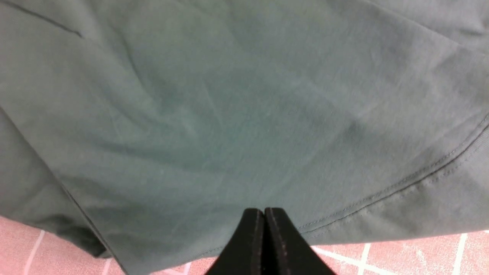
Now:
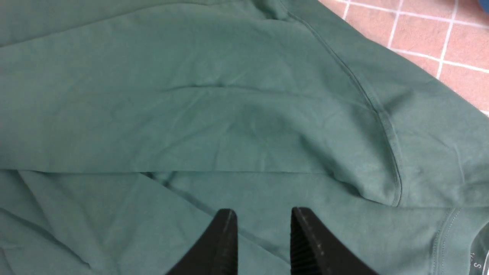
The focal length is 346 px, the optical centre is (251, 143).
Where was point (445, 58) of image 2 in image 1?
out of view
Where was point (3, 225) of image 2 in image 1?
out of view
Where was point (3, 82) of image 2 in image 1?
out of view
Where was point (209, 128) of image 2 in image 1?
out of view
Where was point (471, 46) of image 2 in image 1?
out of view
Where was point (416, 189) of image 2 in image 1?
out of view
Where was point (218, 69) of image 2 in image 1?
out of view
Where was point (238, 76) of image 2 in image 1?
out of view
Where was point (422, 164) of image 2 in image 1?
out of view
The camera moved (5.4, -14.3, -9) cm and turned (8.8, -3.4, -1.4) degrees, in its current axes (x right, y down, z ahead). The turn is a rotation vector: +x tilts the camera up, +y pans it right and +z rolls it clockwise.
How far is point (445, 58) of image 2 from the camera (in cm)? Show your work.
Match in image 1: out of view, so can't triangulate
Depth by eye ~ 31.5 cm
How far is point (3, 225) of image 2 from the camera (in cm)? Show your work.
Match in image 1: out of view, so can't triangulate
Depth by eye ~ 35.2 cm
